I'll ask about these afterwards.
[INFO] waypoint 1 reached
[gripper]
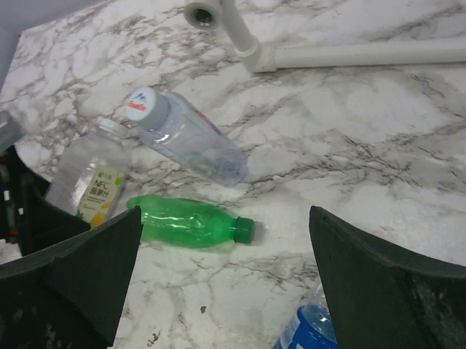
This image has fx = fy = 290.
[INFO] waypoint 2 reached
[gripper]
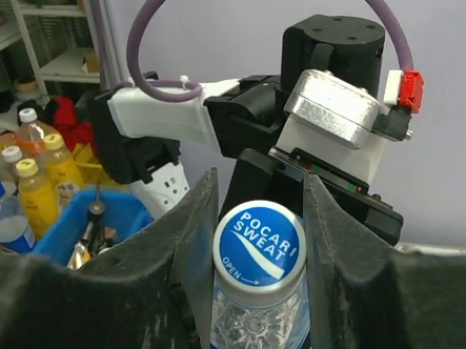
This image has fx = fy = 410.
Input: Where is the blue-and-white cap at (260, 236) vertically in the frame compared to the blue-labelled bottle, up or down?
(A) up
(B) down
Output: A
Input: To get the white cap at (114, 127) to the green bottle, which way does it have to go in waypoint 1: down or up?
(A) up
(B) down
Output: B
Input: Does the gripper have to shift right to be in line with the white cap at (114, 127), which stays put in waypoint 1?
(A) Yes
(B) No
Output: B
